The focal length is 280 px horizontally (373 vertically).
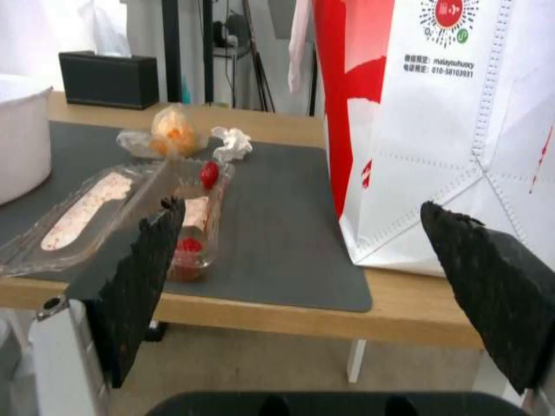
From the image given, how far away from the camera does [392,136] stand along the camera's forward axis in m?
0.271

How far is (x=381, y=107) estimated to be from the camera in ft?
0.880

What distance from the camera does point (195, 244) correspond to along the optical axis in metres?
0.301

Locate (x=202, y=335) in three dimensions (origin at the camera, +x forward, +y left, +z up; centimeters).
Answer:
(118.2, 32.7, -40.1)

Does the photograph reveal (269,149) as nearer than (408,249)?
No

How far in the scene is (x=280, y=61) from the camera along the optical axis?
2.763m

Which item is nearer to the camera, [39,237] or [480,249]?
[480,249]

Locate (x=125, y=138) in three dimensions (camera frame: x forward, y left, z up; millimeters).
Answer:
(476, 263, 91)

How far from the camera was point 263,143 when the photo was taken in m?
0.607

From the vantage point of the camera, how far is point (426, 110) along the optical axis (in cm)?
25.9

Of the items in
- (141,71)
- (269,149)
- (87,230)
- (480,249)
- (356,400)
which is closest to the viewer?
(356,400)

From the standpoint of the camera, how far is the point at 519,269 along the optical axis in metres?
0.078

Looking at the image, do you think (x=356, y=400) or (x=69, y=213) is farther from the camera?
(x=69, y=213)

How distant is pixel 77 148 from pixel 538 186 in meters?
0.658

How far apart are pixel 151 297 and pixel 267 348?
1.161 metres

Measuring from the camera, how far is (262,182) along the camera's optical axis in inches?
18.04

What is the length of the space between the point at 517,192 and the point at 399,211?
0.102 meters

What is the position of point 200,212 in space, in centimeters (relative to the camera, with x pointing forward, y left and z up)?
(34.6, 9.8, -0.3)

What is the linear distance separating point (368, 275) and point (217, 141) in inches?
15.00

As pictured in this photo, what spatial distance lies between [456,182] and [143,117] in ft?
2.313

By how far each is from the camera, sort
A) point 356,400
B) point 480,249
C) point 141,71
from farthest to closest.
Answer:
1. point 141,71
2. point 480,249
3. point 356,400

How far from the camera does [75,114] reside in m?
0.677

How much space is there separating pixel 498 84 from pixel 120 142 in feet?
1.710
